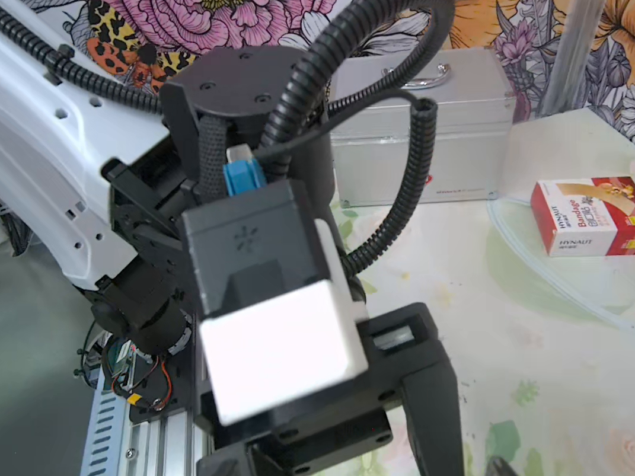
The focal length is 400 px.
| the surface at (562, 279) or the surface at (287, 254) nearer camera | The surface at (287, 254) |
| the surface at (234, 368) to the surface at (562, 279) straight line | 53.0 centimeters |
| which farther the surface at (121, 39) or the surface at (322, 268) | The surface at (121, 39) |
